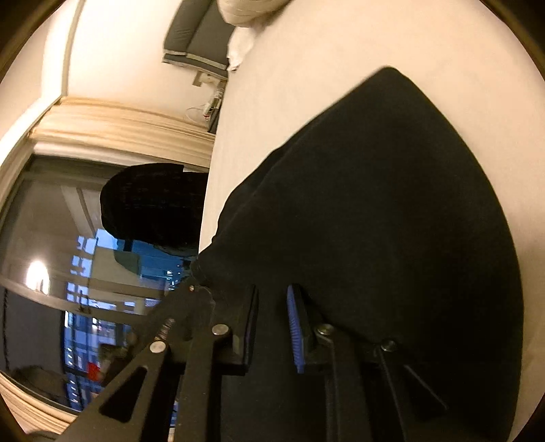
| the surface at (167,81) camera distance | 140.3 centimetres |
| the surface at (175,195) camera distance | 113.1 centimetres |
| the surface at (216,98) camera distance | 148.7 centimetres |
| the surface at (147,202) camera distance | 103.7 centimetres |
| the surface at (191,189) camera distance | 120.1 centimetres |
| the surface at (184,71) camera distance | 135.5 centimetres |
